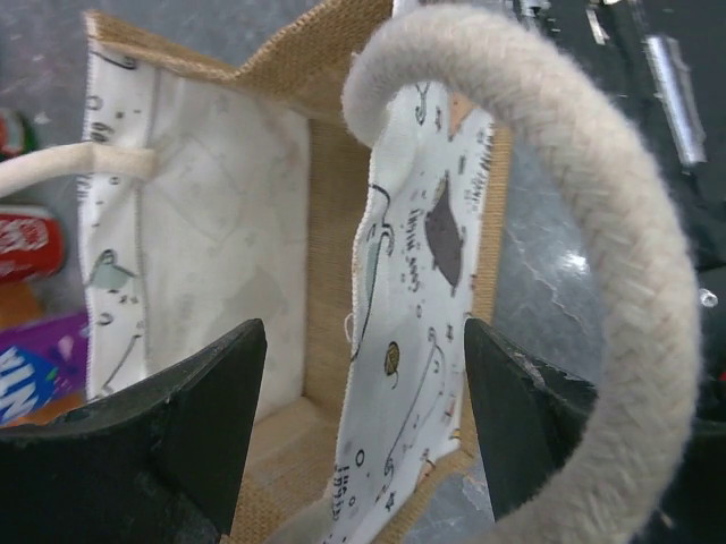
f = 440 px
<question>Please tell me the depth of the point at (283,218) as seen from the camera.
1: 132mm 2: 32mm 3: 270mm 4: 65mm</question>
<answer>3</answer>
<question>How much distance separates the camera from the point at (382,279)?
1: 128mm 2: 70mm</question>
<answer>1</answer>
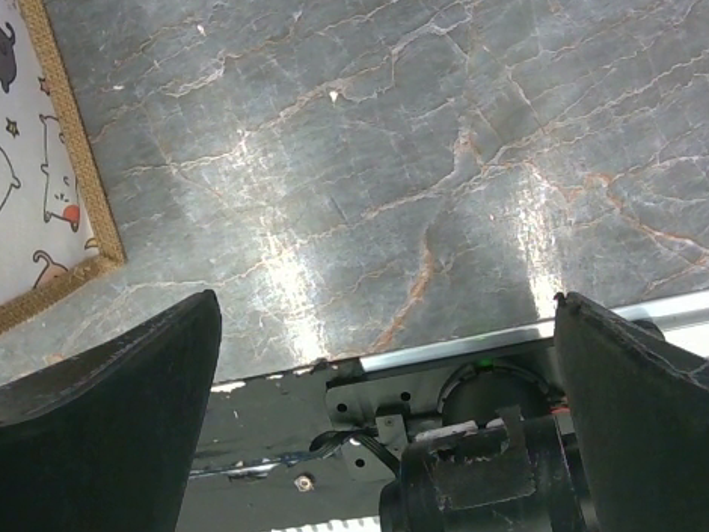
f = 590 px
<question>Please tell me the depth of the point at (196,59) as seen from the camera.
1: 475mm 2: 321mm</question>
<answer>2</answer>
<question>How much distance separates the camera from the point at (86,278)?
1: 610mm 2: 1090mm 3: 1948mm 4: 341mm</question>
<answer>4</answer>
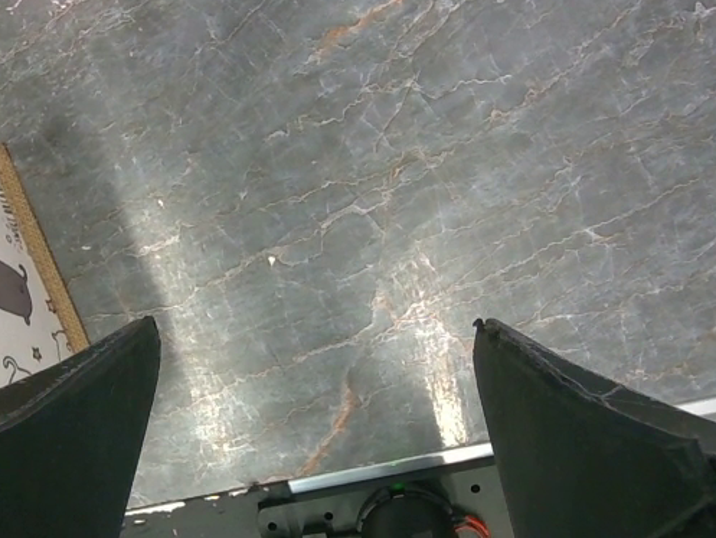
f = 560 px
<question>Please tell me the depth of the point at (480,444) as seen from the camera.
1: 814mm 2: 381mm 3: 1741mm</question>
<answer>2</answer>
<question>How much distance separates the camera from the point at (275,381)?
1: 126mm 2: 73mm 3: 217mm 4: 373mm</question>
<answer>4</answer>
